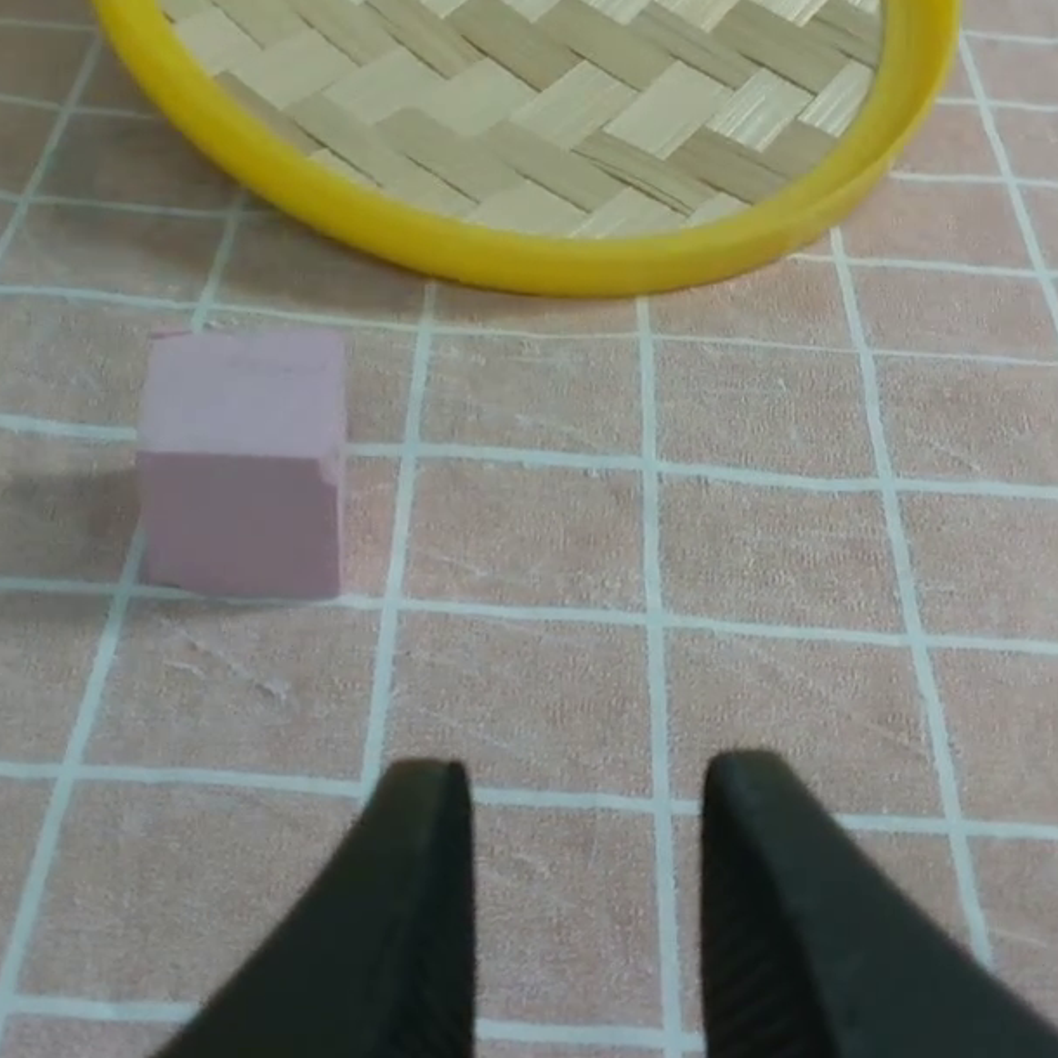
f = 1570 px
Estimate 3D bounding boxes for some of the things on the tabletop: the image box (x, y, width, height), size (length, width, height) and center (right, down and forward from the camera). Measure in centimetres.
1. pink cube block: [137, 330, 210, 268]; [3.4, 3.2, 3.5]; [-4.9, -0.9, 27.9] cm

